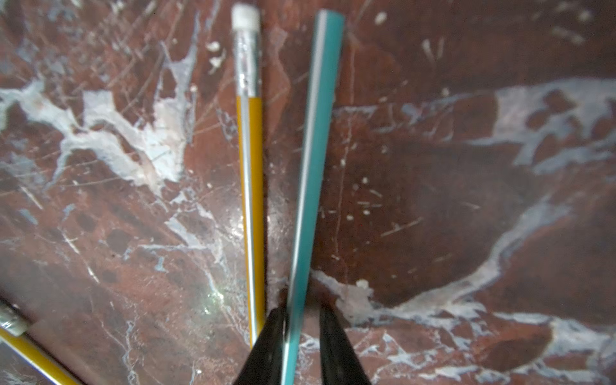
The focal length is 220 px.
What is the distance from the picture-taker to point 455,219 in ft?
0.231

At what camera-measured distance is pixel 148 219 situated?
0.089 m

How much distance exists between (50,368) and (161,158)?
0.182 m

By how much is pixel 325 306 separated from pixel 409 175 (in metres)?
0.062

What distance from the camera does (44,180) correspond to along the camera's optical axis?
0.294ft

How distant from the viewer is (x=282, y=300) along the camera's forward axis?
0.096 m

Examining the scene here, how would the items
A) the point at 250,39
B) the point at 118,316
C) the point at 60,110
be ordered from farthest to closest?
the point at 118,316
the point at 60,110
the point at 250,39

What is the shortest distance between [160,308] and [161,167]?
2.91 inches

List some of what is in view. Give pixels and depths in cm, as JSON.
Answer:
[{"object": "teal pencil", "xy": [313, 150], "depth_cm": 6.5}, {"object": "yellow pencil", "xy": [249, 167], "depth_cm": 6.9}]

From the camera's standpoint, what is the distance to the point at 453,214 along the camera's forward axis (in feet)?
0.229

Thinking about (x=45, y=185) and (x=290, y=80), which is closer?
(x=290, y=80)

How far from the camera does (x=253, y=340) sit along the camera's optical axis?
100mm

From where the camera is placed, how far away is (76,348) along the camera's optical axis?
0.456 feet

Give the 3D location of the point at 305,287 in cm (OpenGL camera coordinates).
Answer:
(0.2, -3.5, -8.7)

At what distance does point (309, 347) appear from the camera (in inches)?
4.14

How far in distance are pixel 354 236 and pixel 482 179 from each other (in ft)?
0.138

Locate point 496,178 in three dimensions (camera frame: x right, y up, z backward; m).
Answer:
(0.058, 0.004, -0.064)
